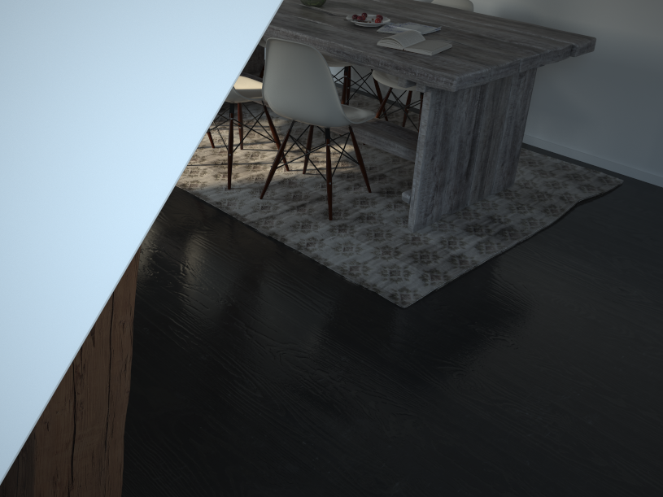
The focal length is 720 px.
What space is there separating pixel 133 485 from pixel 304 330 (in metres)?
0.86

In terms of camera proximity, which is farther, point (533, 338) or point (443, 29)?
point (443, 29)

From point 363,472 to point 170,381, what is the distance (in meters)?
0.69

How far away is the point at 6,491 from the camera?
1.09 metres

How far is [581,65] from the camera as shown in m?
4.01

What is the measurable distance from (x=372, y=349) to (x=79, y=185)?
2.24 meters

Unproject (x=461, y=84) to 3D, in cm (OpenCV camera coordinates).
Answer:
(48, -61, 269)

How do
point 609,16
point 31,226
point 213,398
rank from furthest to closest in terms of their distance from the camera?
point 609,16 → point 213,398 → point 31,226

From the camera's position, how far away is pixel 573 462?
2.05 m

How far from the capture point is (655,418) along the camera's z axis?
2243mm

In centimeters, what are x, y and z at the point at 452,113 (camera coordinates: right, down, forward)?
(52, -58, 311)

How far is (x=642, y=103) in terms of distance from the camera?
385 cm

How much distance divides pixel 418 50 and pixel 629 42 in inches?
59.5

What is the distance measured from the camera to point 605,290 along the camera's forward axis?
115 inches

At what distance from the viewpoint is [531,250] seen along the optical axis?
318cm

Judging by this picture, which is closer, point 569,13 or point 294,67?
point 294,67

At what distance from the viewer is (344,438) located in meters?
2.08

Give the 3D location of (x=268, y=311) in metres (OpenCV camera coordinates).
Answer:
(-0.23, 0.23, 2.63)

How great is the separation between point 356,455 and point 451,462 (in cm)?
27

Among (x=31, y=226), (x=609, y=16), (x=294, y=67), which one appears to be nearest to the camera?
(x=31, y=226)

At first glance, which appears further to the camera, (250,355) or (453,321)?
(453,321)

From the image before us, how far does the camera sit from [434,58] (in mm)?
2868

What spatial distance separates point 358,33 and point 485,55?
58 centimetres
